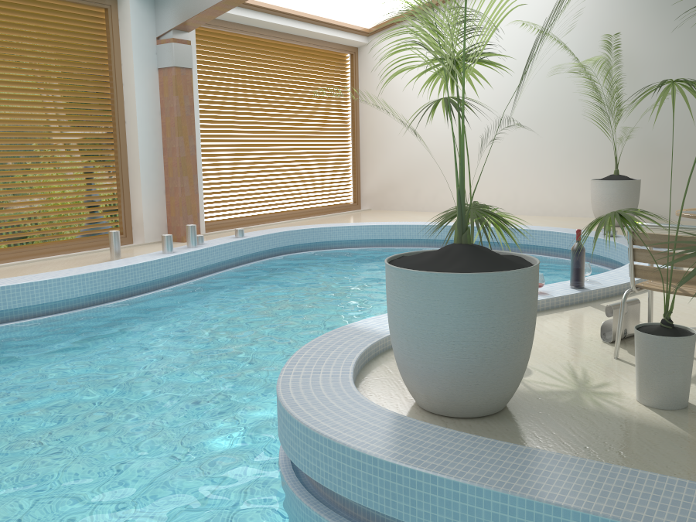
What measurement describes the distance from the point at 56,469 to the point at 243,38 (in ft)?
28.0

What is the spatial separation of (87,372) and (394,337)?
244 cm

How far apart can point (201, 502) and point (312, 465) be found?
19.6 inches

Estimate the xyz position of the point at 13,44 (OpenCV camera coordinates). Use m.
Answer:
(-3.68, -2.39, 7.51)

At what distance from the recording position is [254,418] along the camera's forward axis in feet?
11.9

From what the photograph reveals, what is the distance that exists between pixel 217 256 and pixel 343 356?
15.3 feet

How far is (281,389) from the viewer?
306 centimetres

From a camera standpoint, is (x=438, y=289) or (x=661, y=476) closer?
(x=661, y=476)

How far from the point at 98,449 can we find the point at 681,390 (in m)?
2.65

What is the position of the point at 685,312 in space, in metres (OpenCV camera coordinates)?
(2.27, 0.34, 4.63)

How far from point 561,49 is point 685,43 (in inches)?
69.3

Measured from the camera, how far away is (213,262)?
783 centimetres

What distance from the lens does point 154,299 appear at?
21.7 ft

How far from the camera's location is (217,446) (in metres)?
3.28

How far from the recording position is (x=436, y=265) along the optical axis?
289 cm

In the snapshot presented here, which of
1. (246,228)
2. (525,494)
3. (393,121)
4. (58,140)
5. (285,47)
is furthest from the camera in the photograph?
(393,121)

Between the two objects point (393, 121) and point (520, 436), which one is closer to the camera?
point (520, 436)

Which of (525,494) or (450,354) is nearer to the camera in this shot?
(525,494)

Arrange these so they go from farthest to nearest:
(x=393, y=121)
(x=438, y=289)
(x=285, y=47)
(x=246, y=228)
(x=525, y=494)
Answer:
1. (x=393, y=121)
2. (x=285, y=47)
3. (x=246, y=228)
4. (x=438, y=289)
5. (x=525, y=494)

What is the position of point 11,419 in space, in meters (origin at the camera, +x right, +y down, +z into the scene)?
(-1.80, 0.84, 3.67)

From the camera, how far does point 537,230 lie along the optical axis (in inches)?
343

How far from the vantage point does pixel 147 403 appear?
3866 mm

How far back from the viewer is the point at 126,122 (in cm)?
849
